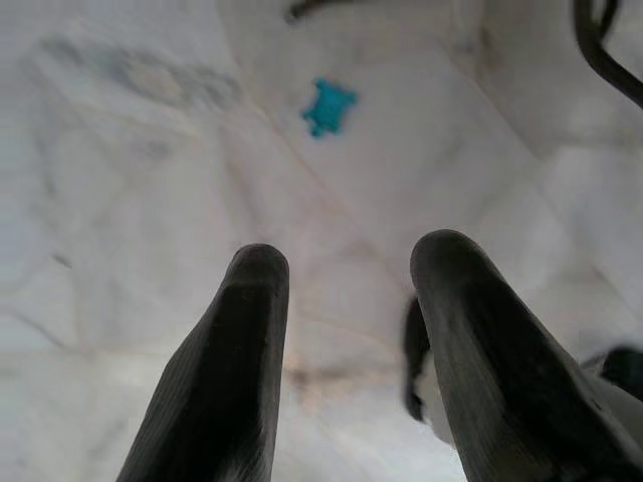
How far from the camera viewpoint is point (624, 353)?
61.6 cm

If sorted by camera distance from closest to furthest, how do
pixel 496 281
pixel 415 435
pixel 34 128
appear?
pixel 496 281 → pixel 415 435 → pixel 34 128

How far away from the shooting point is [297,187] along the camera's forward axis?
26.07 inches

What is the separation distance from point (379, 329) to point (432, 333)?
567 mm

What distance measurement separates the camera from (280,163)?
666 millimetres

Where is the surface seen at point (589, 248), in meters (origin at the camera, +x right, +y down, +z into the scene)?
(0.401, 0.010, 0.629)

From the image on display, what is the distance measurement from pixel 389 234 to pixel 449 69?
276 millimetres

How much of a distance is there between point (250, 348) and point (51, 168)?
85.6cm

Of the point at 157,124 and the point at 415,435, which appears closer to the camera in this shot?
the point at 415,435

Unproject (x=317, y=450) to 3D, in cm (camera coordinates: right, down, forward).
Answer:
(-0.9, 32.3, 64.7)

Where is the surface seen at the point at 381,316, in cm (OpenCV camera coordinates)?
(8.8, 11.6, 64.4)

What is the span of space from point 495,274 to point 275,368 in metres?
0.045

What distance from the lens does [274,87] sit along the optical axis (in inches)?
26.41

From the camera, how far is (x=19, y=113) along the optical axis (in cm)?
78.4

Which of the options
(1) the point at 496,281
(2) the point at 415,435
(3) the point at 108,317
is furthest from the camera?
(3) the point at 108,317

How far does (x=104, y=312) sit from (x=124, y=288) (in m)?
0.052

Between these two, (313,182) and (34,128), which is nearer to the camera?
(313,182)

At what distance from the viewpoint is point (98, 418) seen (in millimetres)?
697

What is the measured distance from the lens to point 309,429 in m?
0.649

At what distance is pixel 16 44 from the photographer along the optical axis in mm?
795

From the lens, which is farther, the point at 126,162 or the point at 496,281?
the point at 126,162

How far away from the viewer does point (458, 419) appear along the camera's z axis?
0.248 feet

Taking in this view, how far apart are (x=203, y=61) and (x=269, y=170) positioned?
214 mm
